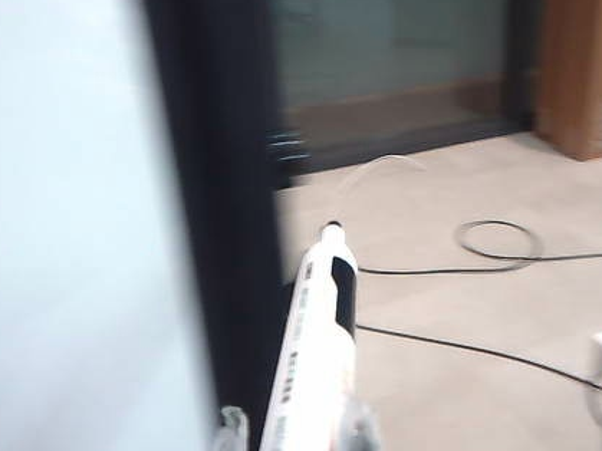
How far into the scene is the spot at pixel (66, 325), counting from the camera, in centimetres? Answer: 22.5 cm
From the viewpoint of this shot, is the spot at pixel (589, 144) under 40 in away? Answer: Nope
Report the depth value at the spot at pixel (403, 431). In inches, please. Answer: 52.3 in
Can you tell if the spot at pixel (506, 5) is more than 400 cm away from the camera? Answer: Nope
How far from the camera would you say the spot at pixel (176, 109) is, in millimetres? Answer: 205 mm
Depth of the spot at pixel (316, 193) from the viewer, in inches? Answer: 94.4 in
